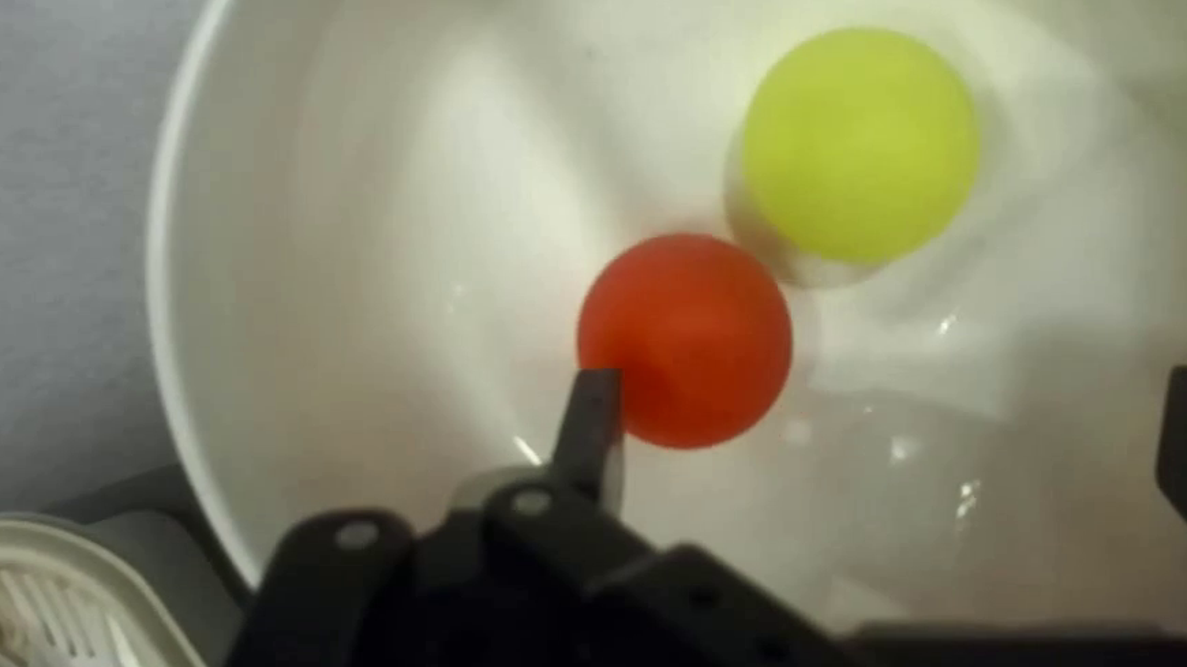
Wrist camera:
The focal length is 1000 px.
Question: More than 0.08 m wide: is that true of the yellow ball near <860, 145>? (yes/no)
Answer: no

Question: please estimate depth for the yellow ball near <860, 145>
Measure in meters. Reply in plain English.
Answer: The estimated depth of the yellow ball near <860, 145> from the camera is 0.168 m.

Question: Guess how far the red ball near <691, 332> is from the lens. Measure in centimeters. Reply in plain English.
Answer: In camera coordinates, the red ball near <691, 332> has a depth of 16.2 cm.

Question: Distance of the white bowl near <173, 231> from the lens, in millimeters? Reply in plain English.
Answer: In camera coordinates, the white bowl near <173, 231> has a depth of 147 mm.

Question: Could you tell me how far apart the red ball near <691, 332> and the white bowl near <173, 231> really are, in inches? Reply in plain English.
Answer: The real-world distance between the red ball near <691, 332> and the white bowl near <173, 231> is approximately 3.1 in.

